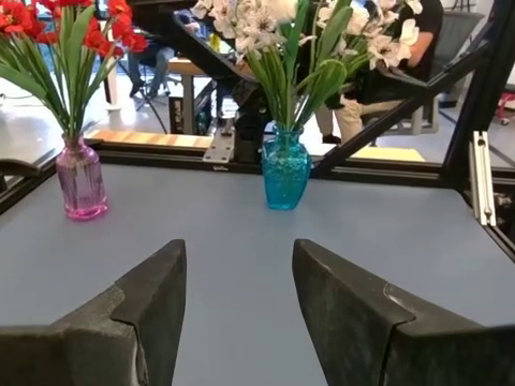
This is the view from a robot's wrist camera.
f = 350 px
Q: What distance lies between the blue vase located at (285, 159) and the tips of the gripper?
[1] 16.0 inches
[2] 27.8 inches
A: [1]
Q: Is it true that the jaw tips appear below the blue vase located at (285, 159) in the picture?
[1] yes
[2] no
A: [1]
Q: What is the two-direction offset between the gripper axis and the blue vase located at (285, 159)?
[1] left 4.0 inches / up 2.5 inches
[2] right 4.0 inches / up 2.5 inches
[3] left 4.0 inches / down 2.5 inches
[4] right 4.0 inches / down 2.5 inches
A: [4]
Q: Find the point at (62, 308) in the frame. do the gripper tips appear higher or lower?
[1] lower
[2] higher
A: [2]
